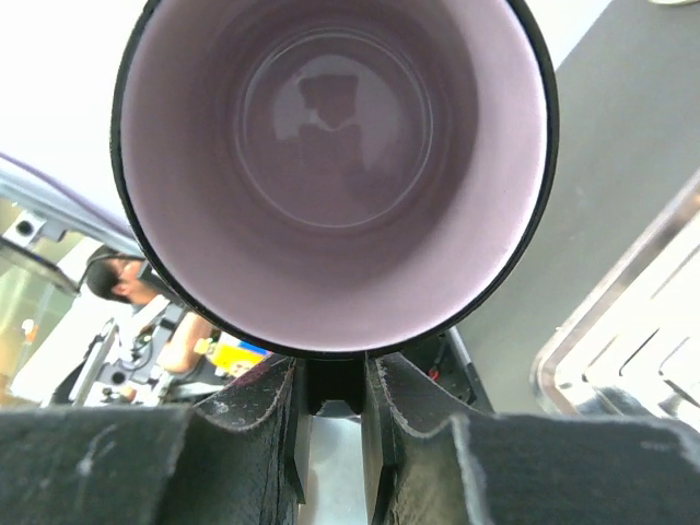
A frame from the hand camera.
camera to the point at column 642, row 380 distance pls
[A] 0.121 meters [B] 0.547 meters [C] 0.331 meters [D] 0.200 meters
[C]
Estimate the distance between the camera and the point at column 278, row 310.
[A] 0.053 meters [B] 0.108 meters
[B]
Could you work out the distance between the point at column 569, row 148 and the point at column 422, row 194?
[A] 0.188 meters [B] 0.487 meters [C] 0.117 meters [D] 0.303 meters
[B]
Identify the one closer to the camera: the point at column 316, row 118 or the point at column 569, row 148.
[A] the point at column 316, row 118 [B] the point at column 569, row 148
[A]
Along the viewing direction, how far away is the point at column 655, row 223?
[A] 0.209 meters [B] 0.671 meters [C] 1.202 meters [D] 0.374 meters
[D]
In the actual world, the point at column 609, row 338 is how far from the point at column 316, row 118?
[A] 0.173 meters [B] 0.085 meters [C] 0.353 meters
[C]
